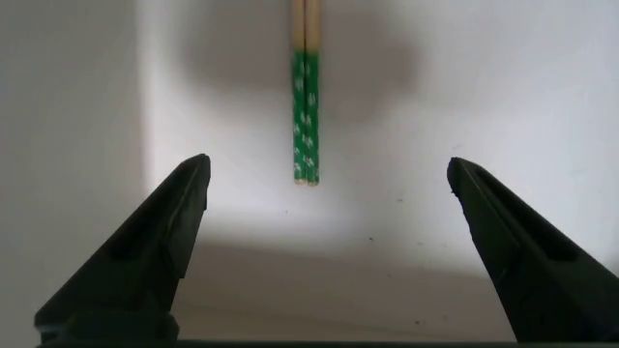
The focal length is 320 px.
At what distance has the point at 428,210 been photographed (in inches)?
8.21

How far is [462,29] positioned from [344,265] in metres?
0.165

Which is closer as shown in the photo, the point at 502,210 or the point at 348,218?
the point at 502,210

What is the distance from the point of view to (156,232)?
86 millimetres

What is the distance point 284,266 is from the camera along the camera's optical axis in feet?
0.742

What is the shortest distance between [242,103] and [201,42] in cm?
4.2

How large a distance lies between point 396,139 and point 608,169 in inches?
5.44

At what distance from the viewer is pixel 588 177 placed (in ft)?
0.659

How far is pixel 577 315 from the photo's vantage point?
67mm

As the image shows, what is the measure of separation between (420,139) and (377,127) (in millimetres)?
28

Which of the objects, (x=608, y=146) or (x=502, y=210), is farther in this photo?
(x=608, y=146)

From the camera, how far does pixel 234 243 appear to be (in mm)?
221

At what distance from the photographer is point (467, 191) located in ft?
0.370

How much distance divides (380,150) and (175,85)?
0.132 metres

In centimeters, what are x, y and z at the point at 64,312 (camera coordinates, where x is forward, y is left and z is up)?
(6.2, 4.8, -2.8)

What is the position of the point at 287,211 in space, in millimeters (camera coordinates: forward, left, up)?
(214, 14, -25)

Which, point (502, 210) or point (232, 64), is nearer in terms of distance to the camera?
point (502, 210)

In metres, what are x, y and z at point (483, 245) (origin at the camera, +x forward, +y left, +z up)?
(0.103, -0.057, -0.024)

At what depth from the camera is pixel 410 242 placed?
0.711 feet

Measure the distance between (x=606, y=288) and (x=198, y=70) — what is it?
0.647 feet

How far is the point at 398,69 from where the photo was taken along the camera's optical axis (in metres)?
0.183
